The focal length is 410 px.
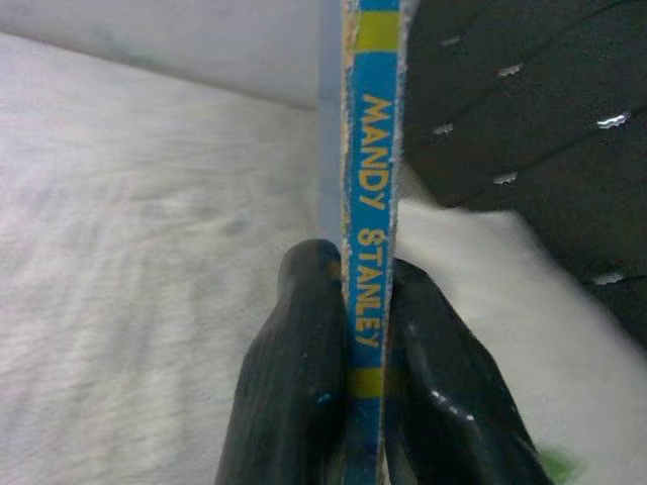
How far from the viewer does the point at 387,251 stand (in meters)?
0.07

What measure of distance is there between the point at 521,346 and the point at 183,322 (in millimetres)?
392

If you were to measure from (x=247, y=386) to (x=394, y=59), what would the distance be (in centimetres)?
5.4

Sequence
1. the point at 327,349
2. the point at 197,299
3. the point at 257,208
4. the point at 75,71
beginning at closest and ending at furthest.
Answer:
the point at 327,349 → the point at 197,299 → the point at 257,208 → the point at 75,71

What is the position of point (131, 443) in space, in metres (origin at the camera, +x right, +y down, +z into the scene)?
(-0.183, 0.186, 0.384)

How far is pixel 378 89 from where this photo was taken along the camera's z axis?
0.06 m

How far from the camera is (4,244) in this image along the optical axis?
0.52m

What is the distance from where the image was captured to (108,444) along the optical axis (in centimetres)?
37.7

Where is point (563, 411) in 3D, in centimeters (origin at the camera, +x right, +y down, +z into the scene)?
(22.0, 15.7, 38.5)

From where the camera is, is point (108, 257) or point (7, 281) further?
point (108, 257)

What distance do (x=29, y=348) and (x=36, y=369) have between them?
0.095 feet

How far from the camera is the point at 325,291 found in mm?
73

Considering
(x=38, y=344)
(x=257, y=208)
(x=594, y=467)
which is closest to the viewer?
(x=594, y=467)

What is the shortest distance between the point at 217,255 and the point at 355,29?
602 millimetres

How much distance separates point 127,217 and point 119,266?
4.52 inches

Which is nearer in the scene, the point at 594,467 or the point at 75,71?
the point at 594,467

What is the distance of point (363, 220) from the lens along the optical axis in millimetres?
66

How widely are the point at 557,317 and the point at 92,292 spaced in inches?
21.84

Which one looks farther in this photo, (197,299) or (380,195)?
(197,299)

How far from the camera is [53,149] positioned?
2.362 feet

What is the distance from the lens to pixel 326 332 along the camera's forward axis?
0.07 m

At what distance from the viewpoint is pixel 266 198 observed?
816mm

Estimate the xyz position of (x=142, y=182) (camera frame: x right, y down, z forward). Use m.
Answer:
(-0.327, -0.108, 0.724)
